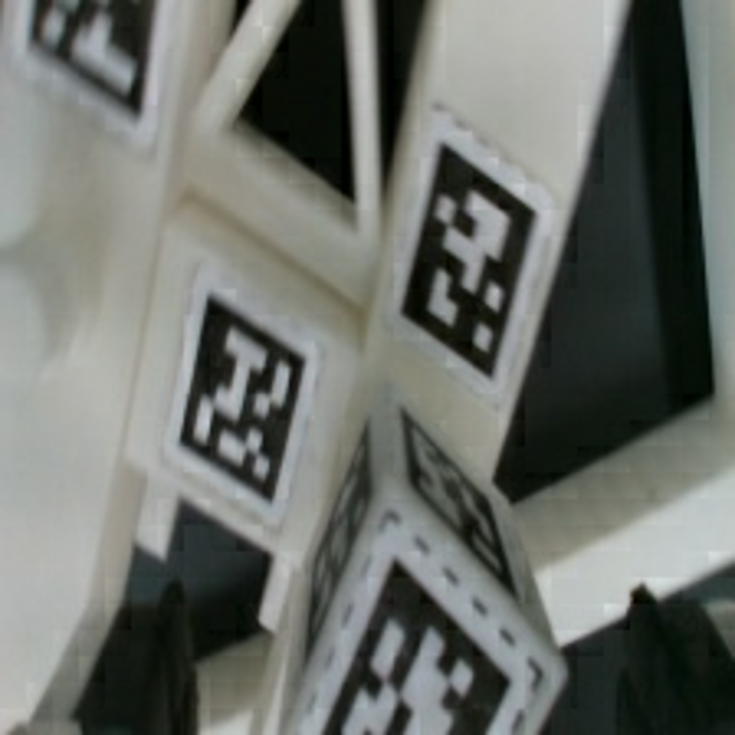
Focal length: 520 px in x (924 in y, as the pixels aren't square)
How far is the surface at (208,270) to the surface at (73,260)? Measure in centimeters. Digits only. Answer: 2.3
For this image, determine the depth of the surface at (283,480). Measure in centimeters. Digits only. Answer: 10.7
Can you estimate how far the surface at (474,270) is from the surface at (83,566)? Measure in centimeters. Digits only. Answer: 8.7
